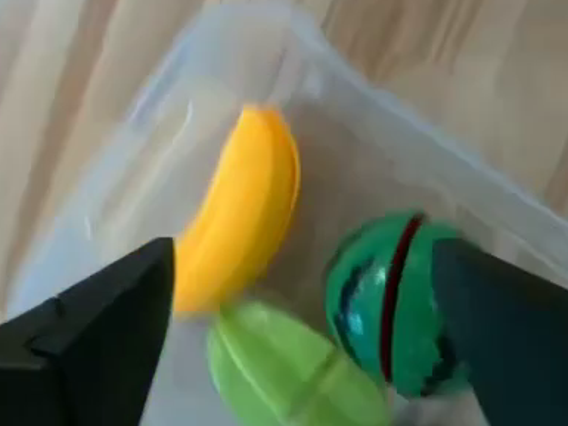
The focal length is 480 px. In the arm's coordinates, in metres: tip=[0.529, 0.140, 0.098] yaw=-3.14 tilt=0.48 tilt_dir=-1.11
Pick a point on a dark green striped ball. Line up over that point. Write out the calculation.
Dark green striped ball: at (394, 307)
Where the gripper would land: (340, 246)
Error right in the picture ≈ 0.018 m
Error up in the picture ≈ -0.017 m
Picture right, in the arm's axes = (cos(yaw), sin(yaw)) = (cos(-3.14), sin(-3.14)) = (-1.000, -0.002)
Picture up, in the arm's axes = (-sin(yaw), cos(yaw)) = (0.002, -1.000)
Move = error right * picture right + error up * picture up = 0.018 * (-1.000, -0.002) + (-0.017) * (0.002, -1.000) = (-0.018, 0.017) m
Target = tip + move = (0.529, 0.140) + (-0.018, 0.017) = (0.511, 0.157) m
Length of the move = sqrt((-0.018)^2 + 0.017^2) = 0.025 m
Lined up already (within 0.02 m)? 0.025 >= 0.02, so no
